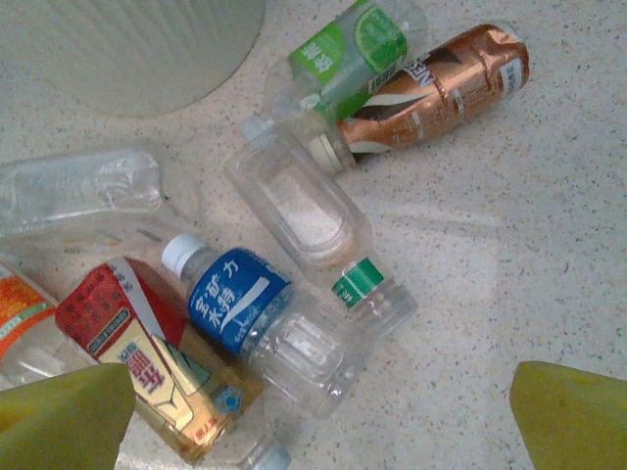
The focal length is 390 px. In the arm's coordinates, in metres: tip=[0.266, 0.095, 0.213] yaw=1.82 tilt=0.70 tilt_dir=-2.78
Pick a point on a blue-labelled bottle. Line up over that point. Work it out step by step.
Blue-labelled bottle: pixel (245, 304)
Where the gripper would land: (341, 350)
Offset right in the picture ~ -0.059 m
Offset up in the picture ~ 0.028 m
Picture right, in the arm's axes = (cos(yaw), sin(yaw)) = (cos(1.82), sin(1.82)) = (-0.247, 0.969)
Picture up, in the arm's axes = (-sin(yaw), cos(yaw)) = (-0.969, -0.247)
Move = offset right * picture right + offset up * picture up = -0.059 * (-0.247, 0.969) + 0.028 * (-0.969, -0.247) = (-0.013, -0.064) m
New position = tip + move = (0.266, 0.095) + (-0.013, -0.064) = (0.253, 0.031) m
Length of the move = sqrt((-0.013)**2 + (-0.064)**2) = 0.065 m
Lined up before the move (within 0.02 m)? 0.065 >= 0.02, so no
